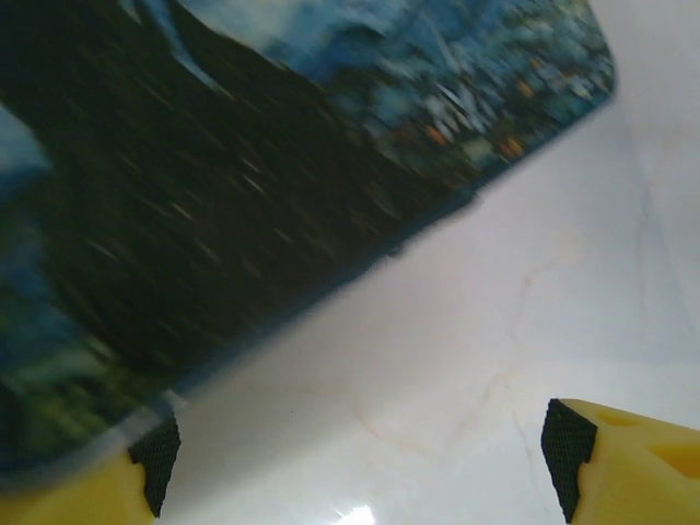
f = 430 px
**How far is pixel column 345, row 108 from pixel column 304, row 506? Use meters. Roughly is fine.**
0.12 m

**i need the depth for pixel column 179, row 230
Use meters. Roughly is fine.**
0.06 m

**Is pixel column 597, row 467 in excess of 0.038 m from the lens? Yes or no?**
yes

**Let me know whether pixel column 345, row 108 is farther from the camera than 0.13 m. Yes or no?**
no

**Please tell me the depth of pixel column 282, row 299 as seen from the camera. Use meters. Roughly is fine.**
0.06 m

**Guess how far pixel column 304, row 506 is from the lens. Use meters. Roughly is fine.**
0.13 m

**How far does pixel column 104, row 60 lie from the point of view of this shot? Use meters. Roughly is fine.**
0.05 m

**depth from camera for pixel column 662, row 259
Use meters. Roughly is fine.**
0.28 m

